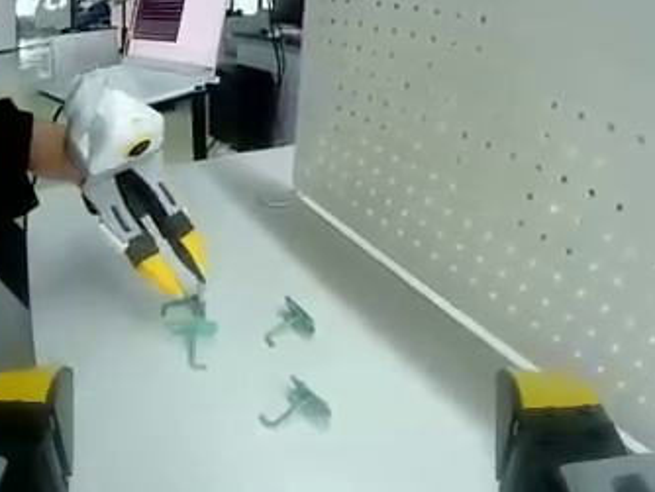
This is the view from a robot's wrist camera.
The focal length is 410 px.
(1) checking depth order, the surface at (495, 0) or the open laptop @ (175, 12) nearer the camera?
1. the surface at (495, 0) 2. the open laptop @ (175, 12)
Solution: 1.
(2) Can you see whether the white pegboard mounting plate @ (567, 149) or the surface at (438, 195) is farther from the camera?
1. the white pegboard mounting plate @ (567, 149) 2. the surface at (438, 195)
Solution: 2.
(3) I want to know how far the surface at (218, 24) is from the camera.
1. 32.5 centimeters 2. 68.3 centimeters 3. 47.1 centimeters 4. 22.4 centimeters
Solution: 2.
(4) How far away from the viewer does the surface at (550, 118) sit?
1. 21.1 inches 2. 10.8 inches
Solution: 2.
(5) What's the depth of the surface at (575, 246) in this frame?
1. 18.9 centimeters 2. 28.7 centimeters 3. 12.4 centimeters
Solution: 2.
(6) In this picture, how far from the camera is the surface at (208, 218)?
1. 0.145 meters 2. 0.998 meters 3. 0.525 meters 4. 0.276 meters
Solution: 3.
